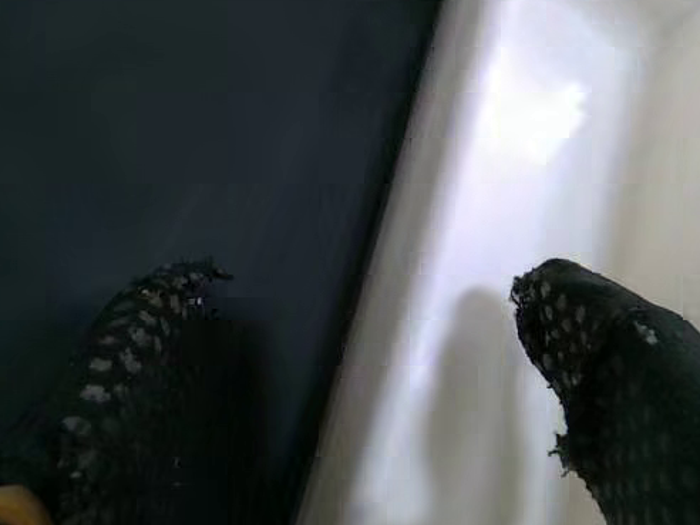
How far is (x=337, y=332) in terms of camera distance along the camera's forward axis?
12.7 centimetres

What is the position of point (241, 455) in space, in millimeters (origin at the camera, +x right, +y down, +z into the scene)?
(-21, 36, 108)

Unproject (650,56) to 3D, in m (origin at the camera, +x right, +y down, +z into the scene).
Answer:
(0.096, -0.066, 0.187)

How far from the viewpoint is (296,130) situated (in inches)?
5.22

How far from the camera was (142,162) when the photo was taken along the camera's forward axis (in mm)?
115

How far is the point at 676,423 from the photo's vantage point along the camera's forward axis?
0.216 feet

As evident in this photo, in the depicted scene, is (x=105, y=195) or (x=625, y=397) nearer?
(x=625, y=397)

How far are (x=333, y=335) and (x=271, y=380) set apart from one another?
1.9 cm

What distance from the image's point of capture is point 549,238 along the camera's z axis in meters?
0.158

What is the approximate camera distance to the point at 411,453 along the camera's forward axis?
0.122 metres

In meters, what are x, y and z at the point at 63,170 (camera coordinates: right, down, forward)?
(-0.056, -0.018, 0.108)

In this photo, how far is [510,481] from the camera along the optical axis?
0.428ft

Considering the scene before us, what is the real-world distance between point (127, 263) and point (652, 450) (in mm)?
91

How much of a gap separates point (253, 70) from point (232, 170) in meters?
0.025

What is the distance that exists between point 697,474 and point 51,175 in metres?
0.110

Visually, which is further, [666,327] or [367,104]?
[367,104]

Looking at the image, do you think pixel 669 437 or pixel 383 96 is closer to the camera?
pixel 669 437

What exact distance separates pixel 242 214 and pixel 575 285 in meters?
0.069

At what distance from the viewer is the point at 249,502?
10.8 cm

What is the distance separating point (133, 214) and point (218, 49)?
0.144ft

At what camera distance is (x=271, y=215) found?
4.97 inches
